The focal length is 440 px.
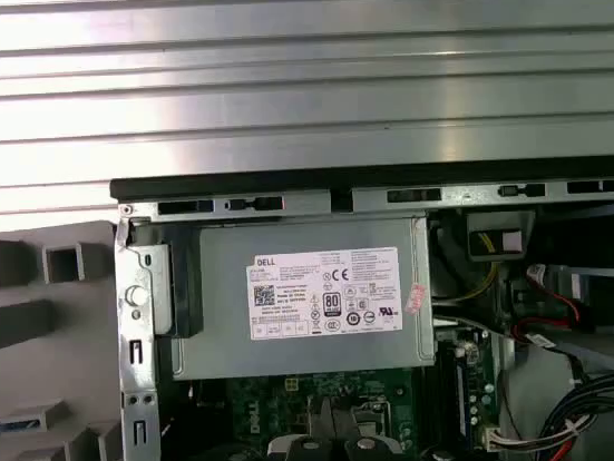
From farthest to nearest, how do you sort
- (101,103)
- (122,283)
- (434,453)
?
(101,103) > (122,283) > (434,453)

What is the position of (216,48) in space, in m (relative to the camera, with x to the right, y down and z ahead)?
(-0.079, -0.159, 0.387)

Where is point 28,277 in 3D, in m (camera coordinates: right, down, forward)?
(-0.234, 0.040, 0.364)

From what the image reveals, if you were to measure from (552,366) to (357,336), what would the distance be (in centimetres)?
25.4

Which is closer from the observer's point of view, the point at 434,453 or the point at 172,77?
the point at 434,453

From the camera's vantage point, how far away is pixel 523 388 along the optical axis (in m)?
0.38

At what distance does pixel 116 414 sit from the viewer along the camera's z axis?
362 mm

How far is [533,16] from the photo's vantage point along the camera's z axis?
1.300 feet

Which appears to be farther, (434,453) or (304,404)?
(304,404)

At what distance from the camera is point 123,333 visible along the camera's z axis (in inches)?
8.15

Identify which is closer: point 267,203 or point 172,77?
point 267,203

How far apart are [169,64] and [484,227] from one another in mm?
299

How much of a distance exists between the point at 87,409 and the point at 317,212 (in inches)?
11.23

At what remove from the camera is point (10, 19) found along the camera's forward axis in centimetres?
38.5

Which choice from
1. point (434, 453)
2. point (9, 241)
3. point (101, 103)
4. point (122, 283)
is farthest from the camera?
point (101, 103)

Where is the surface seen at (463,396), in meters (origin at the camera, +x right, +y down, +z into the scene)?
(0.124, 0.133, 0.347)

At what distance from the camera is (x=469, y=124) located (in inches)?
15.36

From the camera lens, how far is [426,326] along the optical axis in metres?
0.23

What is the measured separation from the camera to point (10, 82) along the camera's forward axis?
382 millimetres

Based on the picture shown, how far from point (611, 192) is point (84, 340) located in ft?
1.27

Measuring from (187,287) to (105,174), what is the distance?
0.21 m

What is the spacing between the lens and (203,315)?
0.727 ft

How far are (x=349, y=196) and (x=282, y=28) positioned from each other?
0.24 meters
